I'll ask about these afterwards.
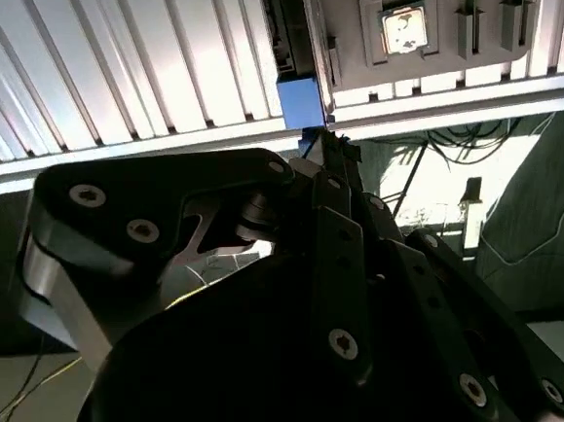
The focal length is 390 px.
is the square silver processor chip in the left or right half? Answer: Right
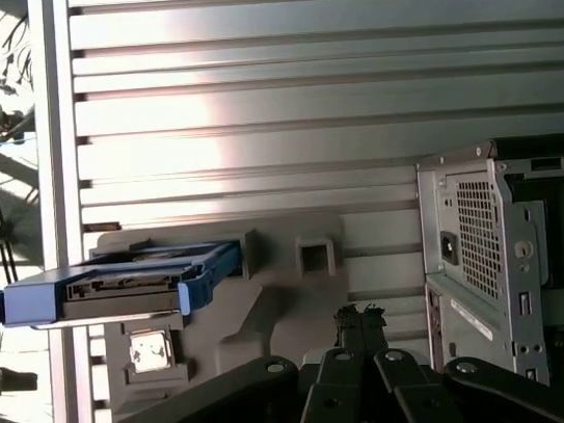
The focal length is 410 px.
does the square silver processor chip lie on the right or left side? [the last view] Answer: Left
